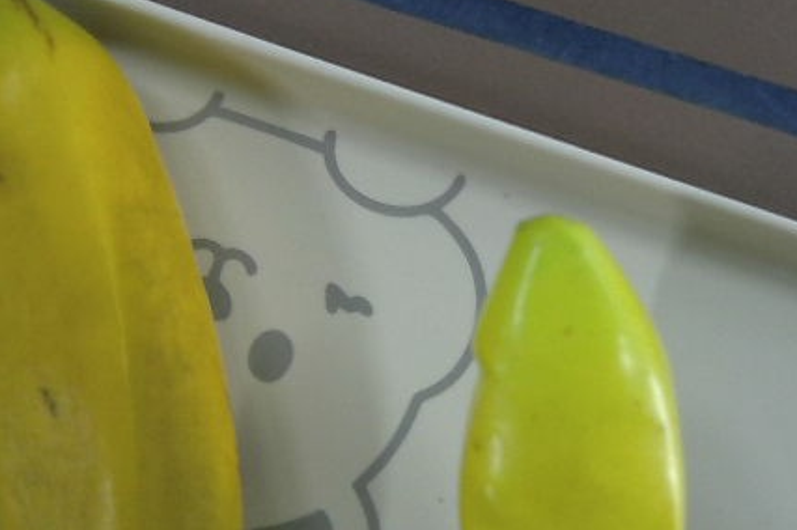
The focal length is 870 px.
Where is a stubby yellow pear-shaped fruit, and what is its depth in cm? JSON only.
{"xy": [572, 456], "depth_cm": 13.0}
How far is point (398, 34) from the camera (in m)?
0.189
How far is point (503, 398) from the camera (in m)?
0.136
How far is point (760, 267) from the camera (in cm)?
18.1
